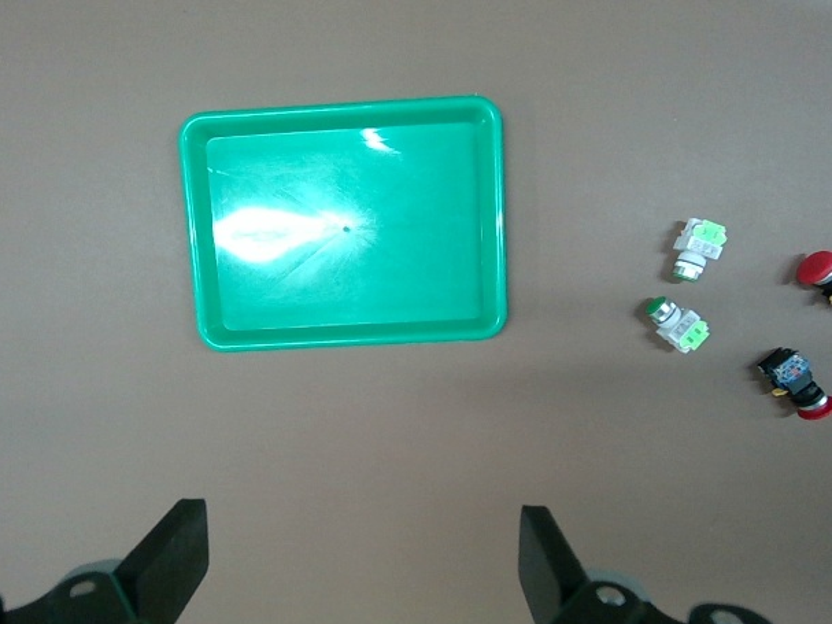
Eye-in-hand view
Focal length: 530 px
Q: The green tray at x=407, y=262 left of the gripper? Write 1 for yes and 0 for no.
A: 0
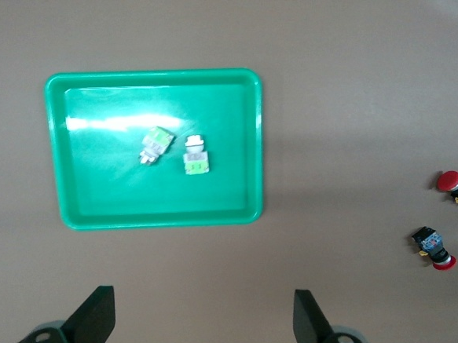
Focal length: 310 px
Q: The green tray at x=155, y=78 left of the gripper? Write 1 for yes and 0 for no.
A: 1
